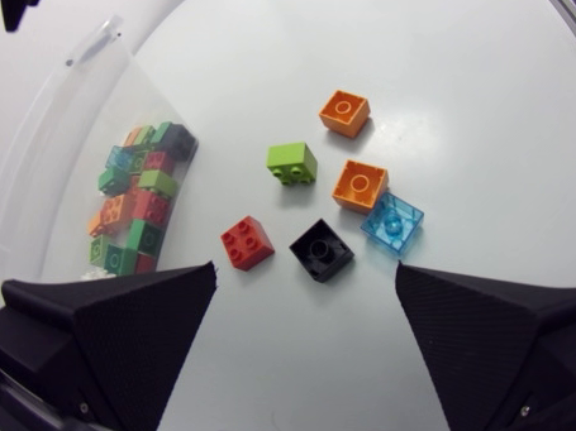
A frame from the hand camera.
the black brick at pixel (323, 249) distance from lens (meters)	0.203
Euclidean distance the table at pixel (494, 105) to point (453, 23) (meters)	0.134
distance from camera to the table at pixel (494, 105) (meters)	0.191
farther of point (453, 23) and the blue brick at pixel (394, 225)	point (453, 23)
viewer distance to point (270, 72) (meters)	0.315
